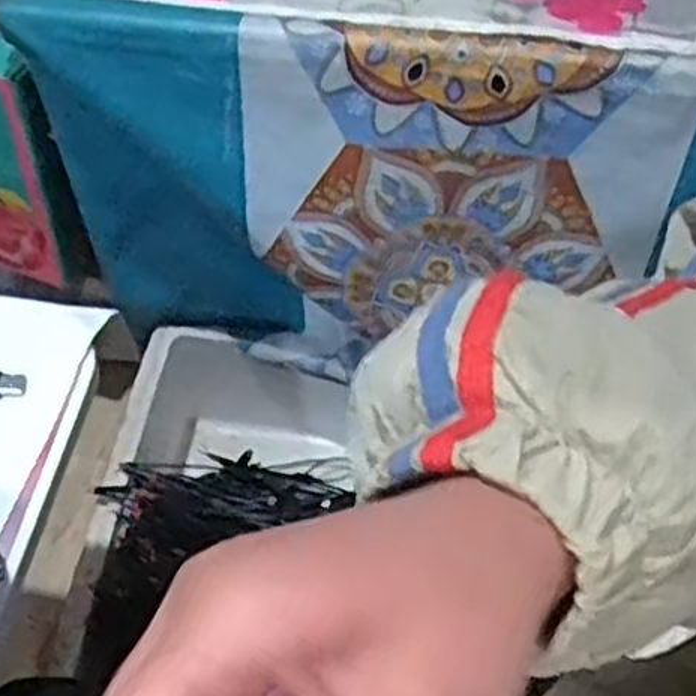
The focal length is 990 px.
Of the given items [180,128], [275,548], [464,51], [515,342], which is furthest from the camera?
[180,128]

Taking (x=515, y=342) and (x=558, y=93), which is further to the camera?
(x=558, y=93)

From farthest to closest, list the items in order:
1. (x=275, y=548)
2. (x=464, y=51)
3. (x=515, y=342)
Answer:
(x=464, y=51), (x=515, y=342), (x=275, y=548)

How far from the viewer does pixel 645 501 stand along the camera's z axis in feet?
0.81

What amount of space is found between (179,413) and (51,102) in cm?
39.6

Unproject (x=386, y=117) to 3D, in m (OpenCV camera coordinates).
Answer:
(0.027, -0.168, 0.739)

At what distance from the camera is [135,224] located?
2.911ft

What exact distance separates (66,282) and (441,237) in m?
0.38

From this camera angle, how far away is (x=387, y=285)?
0.86m

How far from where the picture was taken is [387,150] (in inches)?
29.91

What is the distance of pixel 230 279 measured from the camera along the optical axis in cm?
93.9

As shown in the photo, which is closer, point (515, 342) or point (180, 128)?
point (515, 342)

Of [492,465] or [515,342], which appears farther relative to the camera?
[515,342]

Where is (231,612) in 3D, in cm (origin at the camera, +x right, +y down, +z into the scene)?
(-2.4, 5.5, 20.2)

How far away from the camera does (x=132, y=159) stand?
2.681 ft

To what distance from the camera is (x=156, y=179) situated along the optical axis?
0.83 meters

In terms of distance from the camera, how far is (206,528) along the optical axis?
0.80 meters

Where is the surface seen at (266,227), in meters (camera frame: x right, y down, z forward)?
(-0.068, -0.100, 0.822)

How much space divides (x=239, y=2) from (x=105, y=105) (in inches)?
5.21

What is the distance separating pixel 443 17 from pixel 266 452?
0.54 m

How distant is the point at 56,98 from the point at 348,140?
23.6 centimetres

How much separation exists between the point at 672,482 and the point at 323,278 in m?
0.62

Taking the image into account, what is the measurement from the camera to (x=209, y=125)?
30.20 inches
